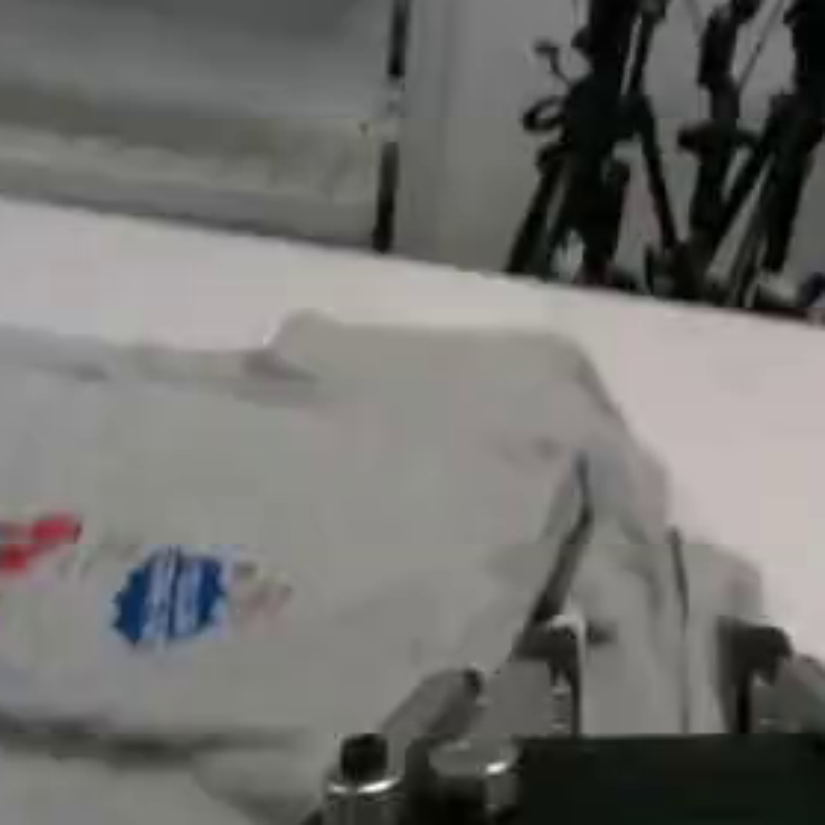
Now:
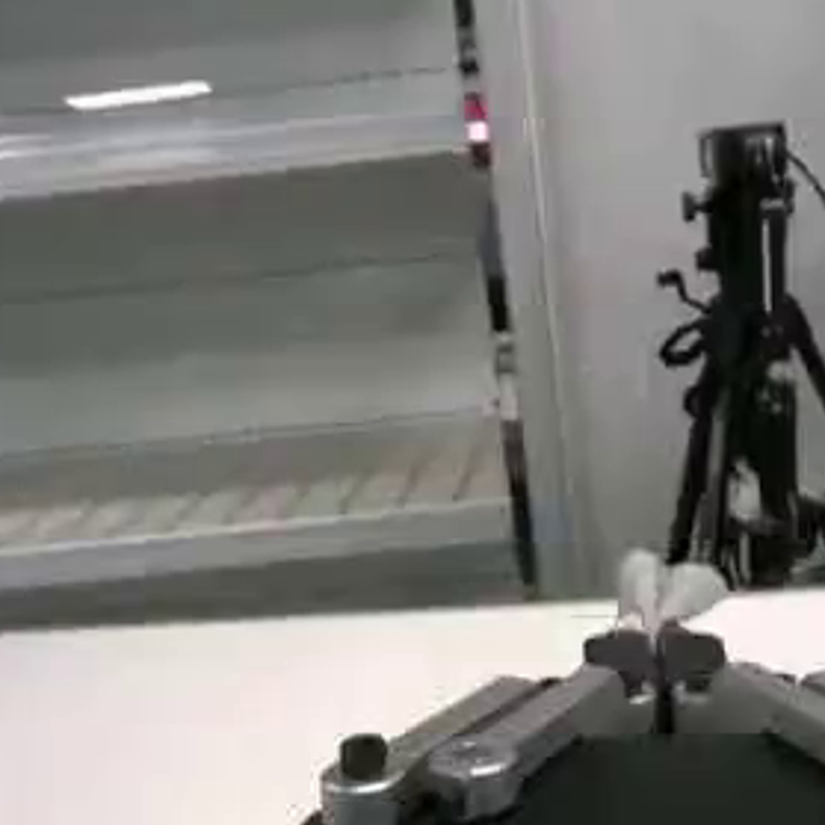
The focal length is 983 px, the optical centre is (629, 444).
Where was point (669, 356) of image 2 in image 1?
[531, 122]
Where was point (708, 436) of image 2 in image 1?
[550, 195]
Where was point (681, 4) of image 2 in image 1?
out of view
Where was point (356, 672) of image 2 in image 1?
[263, 269]
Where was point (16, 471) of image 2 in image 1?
out of view
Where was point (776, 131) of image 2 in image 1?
out of view
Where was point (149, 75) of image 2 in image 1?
out of view
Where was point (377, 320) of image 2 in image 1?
[263, 16]
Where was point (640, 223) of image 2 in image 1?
out of view
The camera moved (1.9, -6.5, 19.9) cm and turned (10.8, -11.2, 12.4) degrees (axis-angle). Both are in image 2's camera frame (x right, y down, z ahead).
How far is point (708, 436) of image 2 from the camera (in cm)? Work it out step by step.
In image 1: (550, 195)
Lens distortion: small
Without the rotation = (550, 195) rotated by (-10.8, 11.2, -12.4) degrees = (711, 386)
Shift in y = 386 - 436 = -50 px
Pixels from centre = 386 - 444 = -58 px
Depth = (focal length · move down - pixels from centre · move ahead) / shift = (983 · (-6.5) - (-58) · 19.9) / (-50) = (-6389.5 - (-1154.2)) / (-50) = -5235.3 / (-50) = 104.7 cm
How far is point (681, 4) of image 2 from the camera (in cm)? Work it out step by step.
In image 1: out of view, so can't triangulate
Depth ≈ 140.3 cm
